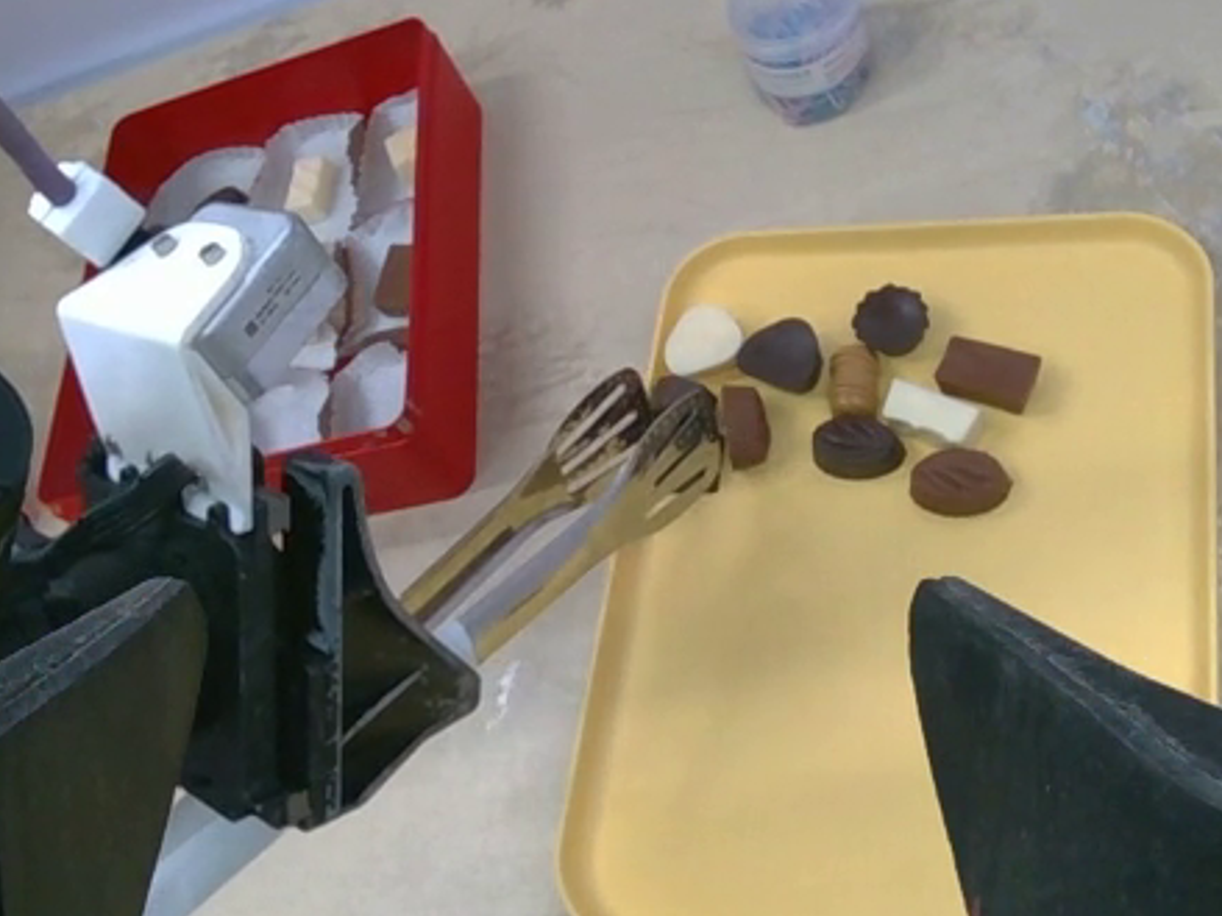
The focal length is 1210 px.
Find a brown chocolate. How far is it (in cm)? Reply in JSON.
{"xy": [989, 374], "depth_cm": 46.3}
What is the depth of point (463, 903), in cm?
46.9
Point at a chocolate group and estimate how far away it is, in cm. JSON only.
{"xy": [858, 452], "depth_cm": 47.1}
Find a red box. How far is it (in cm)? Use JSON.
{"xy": [416, 460], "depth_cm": 52.2}
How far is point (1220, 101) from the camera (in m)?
0.497
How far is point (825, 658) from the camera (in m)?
0.456
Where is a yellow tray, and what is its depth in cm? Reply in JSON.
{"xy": [752, 833], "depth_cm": 43.8}
